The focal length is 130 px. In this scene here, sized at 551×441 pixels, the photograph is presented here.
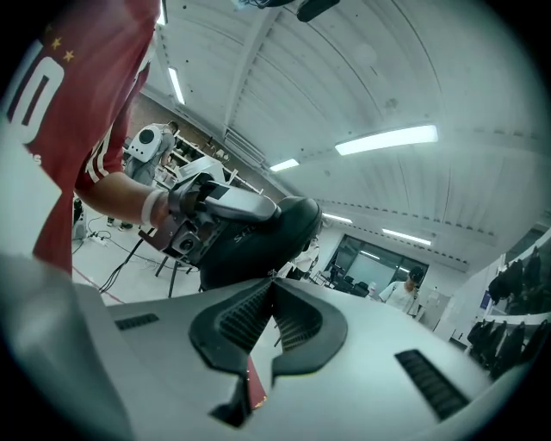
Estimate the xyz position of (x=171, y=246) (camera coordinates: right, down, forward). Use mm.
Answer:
(-118, 36, 125)

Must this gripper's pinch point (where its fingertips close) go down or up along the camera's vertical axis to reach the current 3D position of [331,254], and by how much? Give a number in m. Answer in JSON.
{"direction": "down", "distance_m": 1.452}

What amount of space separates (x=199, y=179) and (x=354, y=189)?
326.1cm

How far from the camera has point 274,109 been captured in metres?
1.90

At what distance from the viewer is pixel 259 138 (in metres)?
3.00

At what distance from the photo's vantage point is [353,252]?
429.1 centimetres

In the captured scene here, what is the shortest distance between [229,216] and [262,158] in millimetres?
3934

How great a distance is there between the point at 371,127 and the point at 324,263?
465.0 cm

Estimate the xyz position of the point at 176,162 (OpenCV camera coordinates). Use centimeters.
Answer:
(-268.5, -146.4, 294.2)

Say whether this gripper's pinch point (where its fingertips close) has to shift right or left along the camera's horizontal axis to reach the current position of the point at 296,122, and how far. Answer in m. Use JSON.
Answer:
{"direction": "right", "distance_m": 0.388}

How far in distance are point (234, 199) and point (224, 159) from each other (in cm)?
397.6

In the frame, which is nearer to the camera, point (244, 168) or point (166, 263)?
point (166, 263)

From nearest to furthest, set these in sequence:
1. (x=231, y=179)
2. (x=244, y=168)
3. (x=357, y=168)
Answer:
(x=357, y=168) → (x=231, y=179) → (x=244, y=168)

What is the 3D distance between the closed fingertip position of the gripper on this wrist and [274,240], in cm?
3.2

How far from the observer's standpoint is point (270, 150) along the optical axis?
3.28 m

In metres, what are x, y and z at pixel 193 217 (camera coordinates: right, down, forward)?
(-0.104, 0.003, 0.151)

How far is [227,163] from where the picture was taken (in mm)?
3913

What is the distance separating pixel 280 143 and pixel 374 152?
197.3cm

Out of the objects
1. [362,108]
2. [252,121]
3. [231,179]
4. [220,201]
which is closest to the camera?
[220,201]

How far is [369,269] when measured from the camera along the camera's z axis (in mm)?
3662

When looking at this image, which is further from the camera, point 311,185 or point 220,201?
point 311,185

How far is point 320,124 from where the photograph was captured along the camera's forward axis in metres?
1.71

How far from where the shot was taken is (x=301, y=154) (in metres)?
2.74

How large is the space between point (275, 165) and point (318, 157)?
113.7 centimetres

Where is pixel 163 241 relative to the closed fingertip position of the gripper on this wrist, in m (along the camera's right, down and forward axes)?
(-0.123, -0.022, 0.017)

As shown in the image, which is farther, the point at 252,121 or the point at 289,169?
the point at 289,169

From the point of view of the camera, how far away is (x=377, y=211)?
2.73 m
